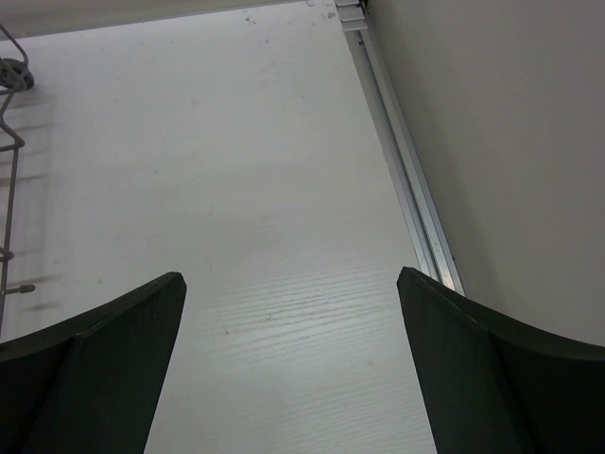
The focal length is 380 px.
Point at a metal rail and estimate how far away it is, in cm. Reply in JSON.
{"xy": [397, 152], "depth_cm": 39.7}
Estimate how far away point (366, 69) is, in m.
0.427
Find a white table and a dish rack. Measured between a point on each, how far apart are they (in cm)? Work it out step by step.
White table: pixel (237, 170), depth ≈ 36.9 cm
Dish rack: pixel (14, 72), depth ≈ 38.2 cm
Difference in the image plane ≈ 25.6 cm
Depth difference = 38.2 − 36.9 = 1.3 cm
Distance = √(difference in the image plane² + depth difference²) = √(25.6² + 1.3²) = 25.6 cm
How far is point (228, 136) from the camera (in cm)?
38.4
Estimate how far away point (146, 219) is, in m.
0.347
